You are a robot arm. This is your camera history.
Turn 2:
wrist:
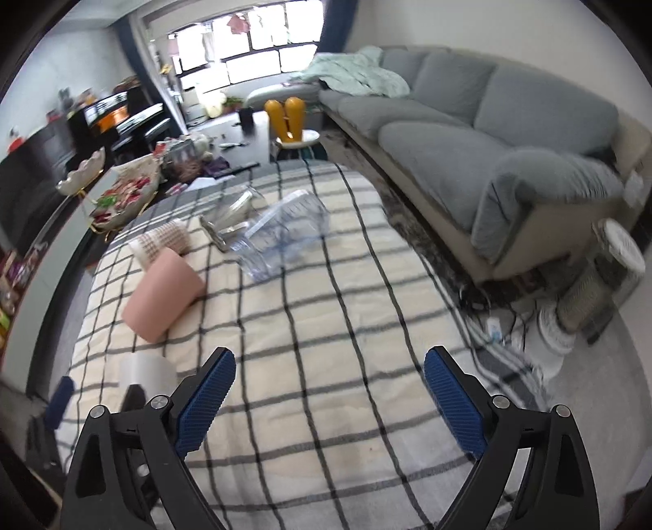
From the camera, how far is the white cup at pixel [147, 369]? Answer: Close to 7 inches.
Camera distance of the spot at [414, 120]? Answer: The depth is 41 inches.
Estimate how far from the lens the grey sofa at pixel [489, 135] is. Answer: About 36 inches.
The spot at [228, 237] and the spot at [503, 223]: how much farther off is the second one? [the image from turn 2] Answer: Estimated 5 inches.
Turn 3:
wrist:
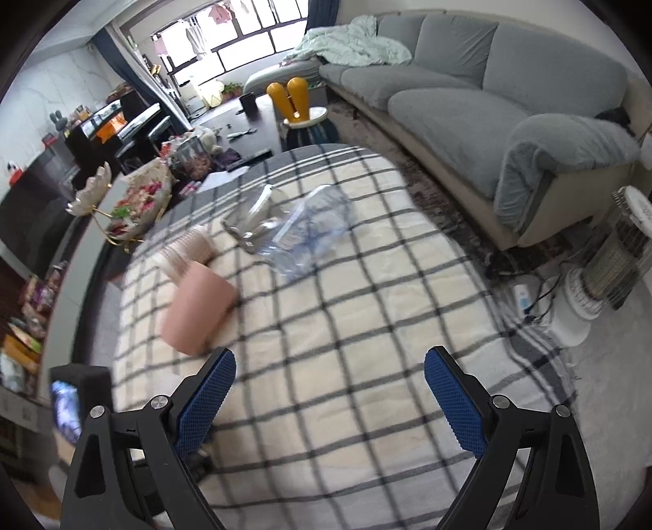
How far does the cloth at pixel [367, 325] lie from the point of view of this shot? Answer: Approximately 10 inches.
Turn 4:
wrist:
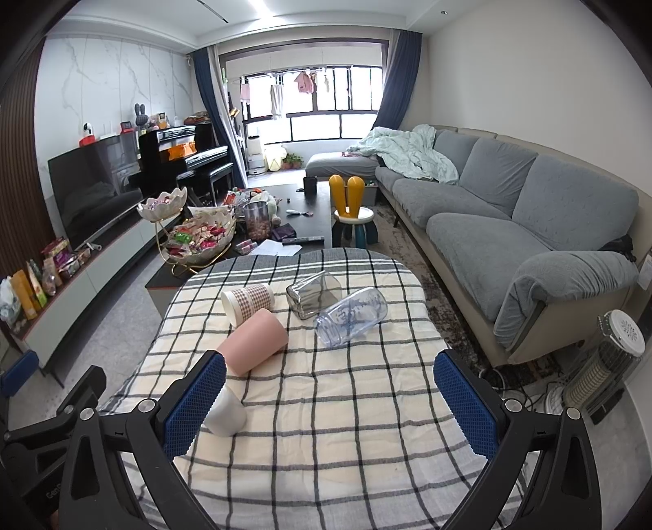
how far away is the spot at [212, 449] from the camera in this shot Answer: Depth: 10 inches.
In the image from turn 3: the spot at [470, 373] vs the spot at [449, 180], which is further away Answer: The spot at [449, 180] is more distant.
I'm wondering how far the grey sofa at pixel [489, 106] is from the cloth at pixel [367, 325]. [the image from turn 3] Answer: I'd say 39 inches.
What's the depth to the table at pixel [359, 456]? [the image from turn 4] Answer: The table at pixel [359, 456] sits about 10 inches away.
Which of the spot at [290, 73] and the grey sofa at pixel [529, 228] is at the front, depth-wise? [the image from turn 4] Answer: The grey sofa at pixel [529, 228] is the nearer one.
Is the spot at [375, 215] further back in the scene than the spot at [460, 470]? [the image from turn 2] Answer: Yes
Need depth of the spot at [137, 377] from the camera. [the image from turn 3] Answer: 11 inches.
